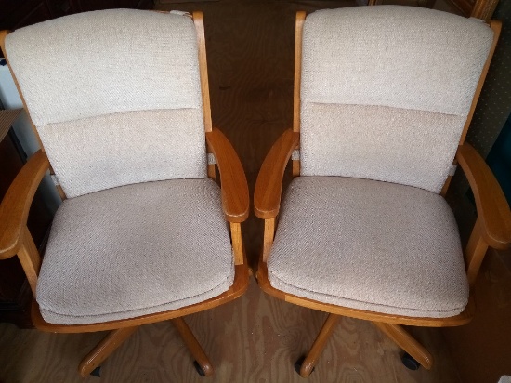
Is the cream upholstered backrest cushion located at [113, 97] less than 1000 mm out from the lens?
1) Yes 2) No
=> 2
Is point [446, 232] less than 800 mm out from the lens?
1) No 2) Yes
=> 1
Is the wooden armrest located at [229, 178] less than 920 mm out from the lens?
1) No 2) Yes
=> 1
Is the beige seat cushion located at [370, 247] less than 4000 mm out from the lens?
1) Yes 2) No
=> 1
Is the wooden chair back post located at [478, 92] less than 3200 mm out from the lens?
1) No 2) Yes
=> 2
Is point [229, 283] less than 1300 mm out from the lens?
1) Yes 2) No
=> 2
